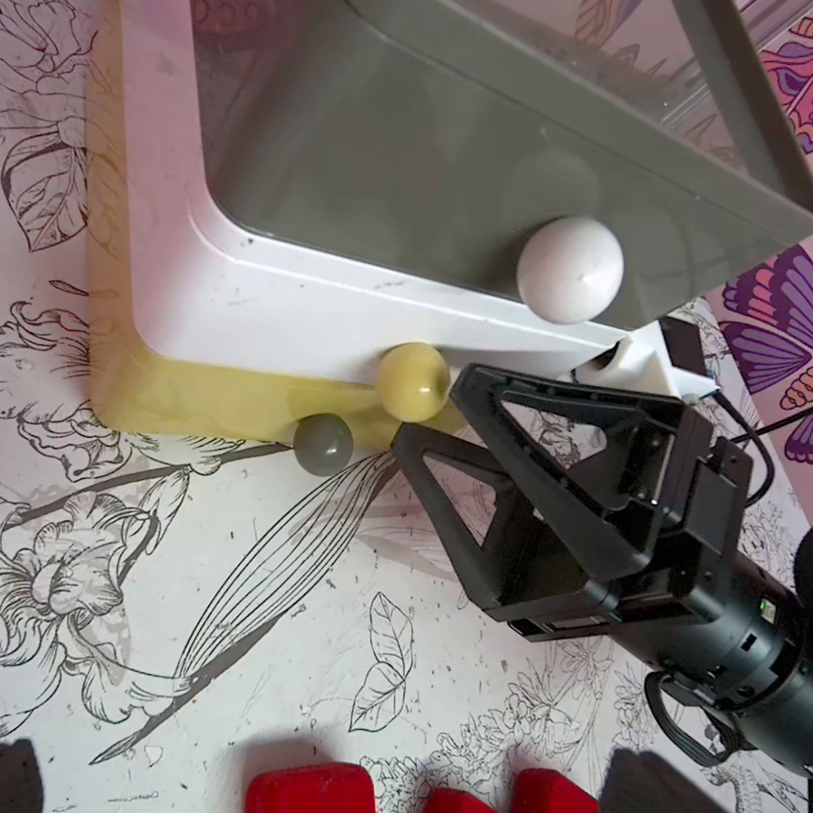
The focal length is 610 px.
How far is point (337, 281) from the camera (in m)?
0.184
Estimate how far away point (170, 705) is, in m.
0.252
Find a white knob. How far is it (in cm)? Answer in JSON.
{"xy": [573, 254], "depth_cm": 17.2}
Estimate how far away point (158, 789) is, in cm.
24.0
